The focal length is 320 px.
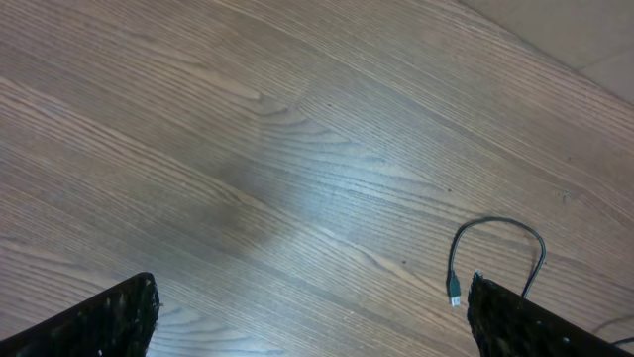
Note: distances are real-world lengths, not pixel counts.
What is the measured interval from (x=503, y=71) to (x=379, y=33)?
0.633 ft

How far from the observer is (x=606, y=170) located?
48.8cm

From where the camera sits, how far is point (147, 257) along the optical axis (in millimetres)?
392

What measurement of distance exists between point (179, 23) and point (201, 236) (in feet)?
0.884

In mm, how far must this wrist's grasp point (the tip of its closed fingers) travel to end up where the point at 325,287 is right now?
345

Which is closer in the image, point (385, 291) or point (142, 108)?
point (142, 108)

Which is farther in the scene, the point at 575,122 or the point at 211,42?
the point at 575,122

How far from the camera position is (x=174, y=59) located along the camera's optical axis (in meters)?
0.401

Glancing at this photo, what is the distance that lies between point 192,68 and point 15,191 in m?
0.251

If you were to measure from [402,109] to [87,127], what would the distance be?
40.0 centimetres

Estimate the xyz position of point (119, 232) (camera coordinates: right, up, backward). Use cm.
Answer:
(-24.2, -6.5, -38.8)

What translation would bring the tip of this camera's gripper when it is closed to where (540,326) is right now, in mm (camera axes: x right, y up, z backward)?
(47, 3, 29)

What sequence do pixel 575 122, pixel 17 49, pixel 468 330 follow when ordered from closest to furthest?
pixel 17 49, pixel 468 330, pixel 575 122

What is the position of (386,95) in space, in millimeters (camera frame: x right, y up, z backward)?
(93, 114, -440)

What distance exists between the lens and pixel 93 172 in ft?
1.263

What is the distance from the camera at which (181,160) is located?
39.9 cm

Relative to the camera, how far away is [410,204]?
44.2 cm

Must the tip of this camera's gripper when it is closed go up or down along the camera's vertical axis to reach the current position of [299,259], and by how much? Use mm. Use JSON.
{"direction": "down", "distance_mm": 70}

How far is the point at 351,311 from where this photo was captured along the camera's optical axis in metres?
0.427

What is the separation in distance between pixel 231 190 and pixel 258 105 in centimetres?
11.4

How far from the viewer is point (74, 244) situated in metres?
0.381

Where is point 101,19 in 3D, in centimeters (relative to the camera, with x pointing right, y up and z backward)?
(-26.6, 19.6, -39.0)

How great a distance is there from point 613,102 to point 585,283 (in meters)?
0.279

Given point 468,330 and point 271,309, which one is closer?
point 271,309

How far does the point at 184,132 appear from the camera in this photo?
401mm

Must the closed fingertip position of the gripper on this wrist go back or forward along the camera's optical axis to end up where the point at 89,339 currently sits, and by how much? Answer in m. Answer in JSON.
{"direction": "back", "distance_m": 0.027}

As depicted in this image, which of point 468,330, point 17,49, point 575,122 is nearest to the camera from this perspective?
point 17,49
